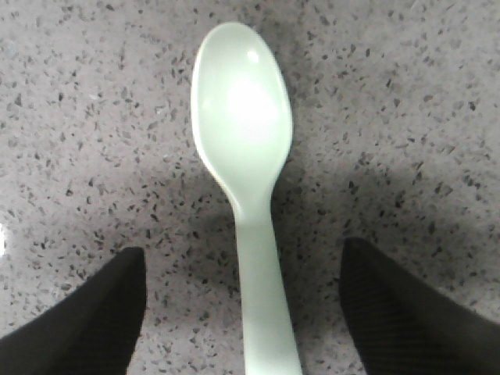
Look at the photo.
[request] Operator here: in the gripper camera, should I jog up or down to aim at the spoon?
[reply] up
